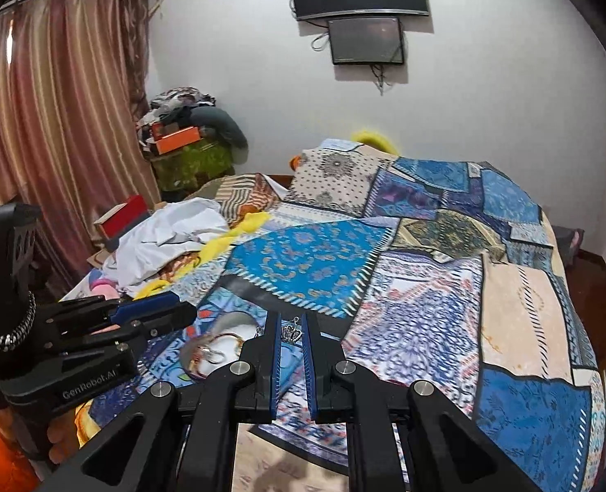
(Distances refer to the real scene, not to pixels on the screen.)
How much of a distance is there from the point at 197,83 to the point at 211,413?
2.082 m

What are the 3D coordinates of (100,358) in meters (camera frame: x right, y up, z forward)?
(-0.095, -0.053, 0.082)

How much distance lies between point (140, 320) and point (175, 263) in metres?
0.617

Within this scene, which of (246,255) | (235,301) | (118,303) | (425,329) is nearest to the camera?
(118,303)

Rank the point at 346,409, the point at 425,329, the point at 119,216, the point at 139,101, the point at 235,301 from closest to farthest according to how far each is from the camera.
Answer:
the point at 346,409, the point at 425,329, the point at 235,301, the point at 119,216, the point at 139,101

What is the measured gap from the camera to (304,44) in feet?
3.742

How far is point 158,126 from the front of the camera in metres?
1.340

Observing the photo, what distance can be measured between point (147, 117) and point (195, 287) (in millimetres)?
1805

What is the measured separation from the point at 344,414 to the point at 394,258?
325mm

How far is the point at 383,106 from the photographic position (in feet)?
4.017

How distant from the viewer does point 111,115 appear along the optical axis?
1219 millimetres

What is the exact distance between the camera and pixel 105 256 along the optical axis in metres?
0.971

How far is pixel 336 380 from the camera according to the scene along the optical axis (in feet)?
0.241

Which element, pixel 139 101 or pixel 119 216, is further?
pixel 139 101

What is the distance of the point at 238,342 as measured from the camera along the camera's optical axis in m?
0.255

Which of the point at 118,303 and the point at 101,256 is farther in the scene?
the point at 101,256

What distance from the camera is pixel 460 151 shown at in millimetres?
1180

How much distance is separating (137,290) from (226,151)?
1379 millimetres

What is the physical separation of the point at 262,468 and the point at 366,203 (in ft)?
1.954

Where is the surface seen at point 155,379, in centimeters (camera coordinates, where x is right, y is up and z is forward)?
(-17.8, -16.2, 23.8)

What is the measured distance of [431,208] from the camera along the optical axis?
0.620 meters

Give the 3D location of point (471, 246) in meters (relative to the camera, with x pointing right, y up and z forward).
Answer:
(0.326, 0.002, 0.413)

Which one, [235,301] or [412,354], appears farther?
[235,301]
